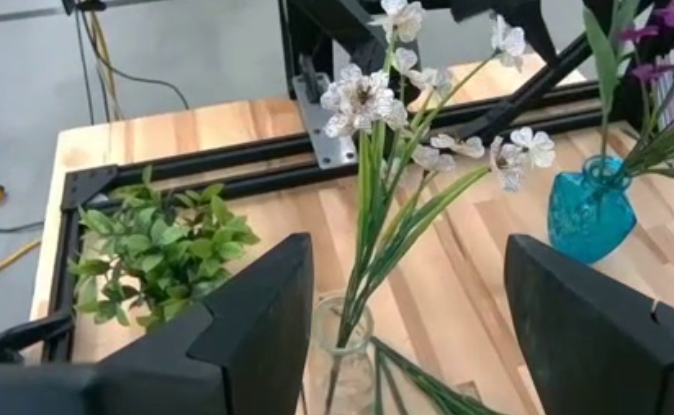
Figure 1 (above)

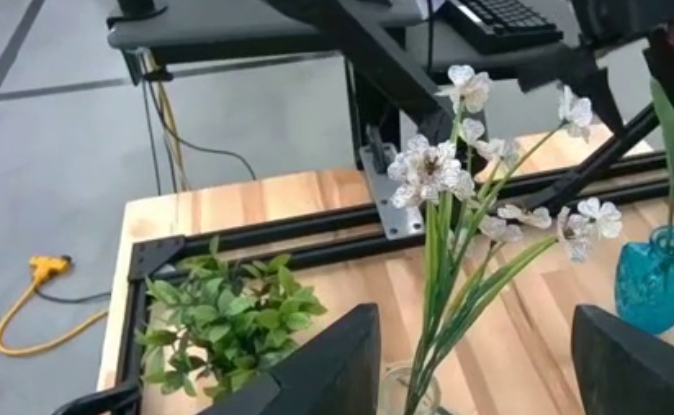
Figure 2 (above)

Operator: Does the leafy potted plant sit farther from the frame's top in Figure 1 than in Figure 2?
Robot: no
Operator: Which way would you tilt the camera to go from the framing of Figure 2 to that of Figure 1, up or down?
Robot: down
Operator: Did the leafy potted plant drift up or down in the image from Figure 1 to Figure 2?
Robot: down
